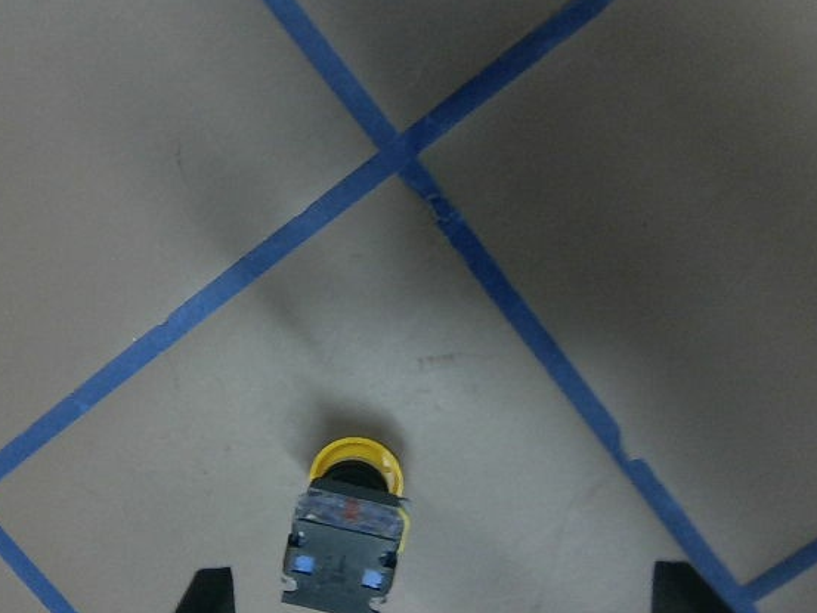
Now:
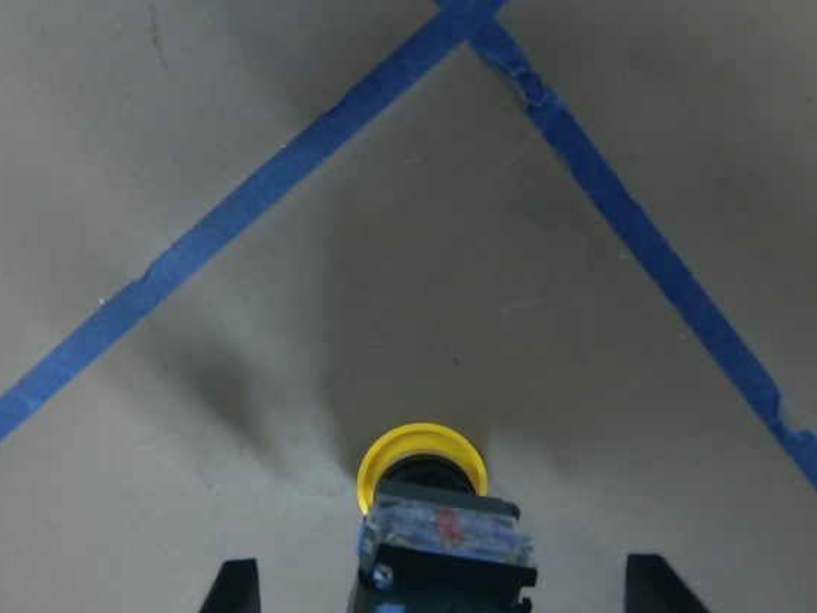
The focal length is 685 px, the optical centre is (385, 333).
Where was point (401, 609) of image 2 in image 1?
[311, 559]
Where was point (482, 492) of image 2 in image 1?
[398, 488]
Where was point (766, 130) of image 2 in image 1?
[611, 242]
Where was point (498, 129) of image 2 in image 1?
[417, 233]
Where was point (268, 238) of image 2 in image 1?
[252, 302]
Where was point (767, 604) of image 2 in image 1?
[607, 584]
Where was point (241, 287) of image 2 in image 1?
[232, 334]
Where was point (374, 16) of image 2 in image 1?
[332, 152]
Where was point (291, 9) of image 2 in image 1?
[274, 145]
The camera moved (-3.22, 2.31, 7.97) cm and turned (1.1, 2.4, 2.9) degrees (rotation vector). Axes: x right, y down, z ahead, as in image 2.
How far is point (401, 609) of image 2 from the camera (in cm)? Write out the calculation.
Same point in image 1: (311, 559)
Lens distortion: small
Corrected for the turn = (311, 559) rotated by (-1.1, -2.4, -2.9) degrees = (293, 579)
Parallax in x = 293 - 401 = -108 px
Pixels from centre = 293 - 385 = -92 px
Depth = (focal length · move right - pixels from centre · move ahead) / parallax = (685 · (-3.22) - (-92) · 7.97) / (-108) = (-2205.7 - (-733.24)) / (-108) = -1472.46 / (-108) = 13.6 cm
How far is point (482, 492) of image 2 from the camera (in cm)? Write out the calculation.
Same point in image 1: (398, 488)
Lens distortion: small
Corrected for the turn = (398, 488) rotated by (-1.1, -2.4, -2.9) degrees = (378, 502)
Parallax in x = 378 - 482 = -104 px
Pixels from centre = 378 - 385 = -7 px
Depth = (focal length · move right - pixels from centre · move ahead) / parallax = (685 · (-3.22) - (-7) · 7.97) / (-104) = (-2205.7 - (-55.79)) / (-104) = -2149.91 / (-104) = 20.7 cm
